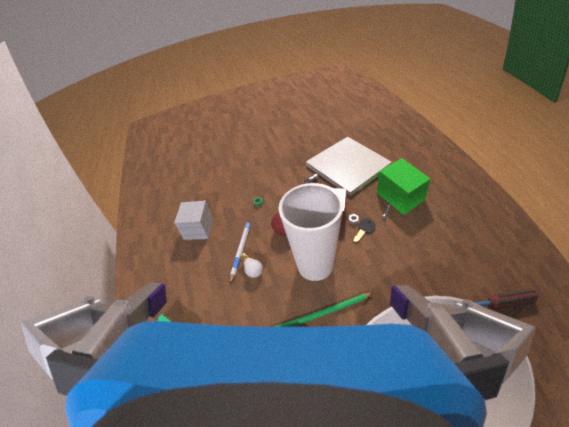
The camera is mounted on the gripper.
Of the screwdriver at <510, 299> and the pencil at <239, 251>, which is a longer way from the camera? Answer in a sentence. -> My answer is the pencil.
Could you estimate how far the key at <364, 228> is from the camera? (in cm) Tell me briefly. -> Roughly 43.2 cm from the viewpoint.
Find the distance between the ball at <277, 225> and the camera. (in cm) Tell me briefly. -> About 42.4 cm from the camera.
Which is farther away in this picture, point <164, 203> or the cup at <312, 213>? Tell me briefly. -> point <164, 203>
How far from the camera would you say the pen at <324, 311> is? (in cm) Tell me briefly. -> Close to 35.4 cm.
80 cm: is point <542, 129> farther than that from the camera? -> Yes
Point <463, 281> — depth? (in cm) Tell me briefly. -> About 35.8 cm.
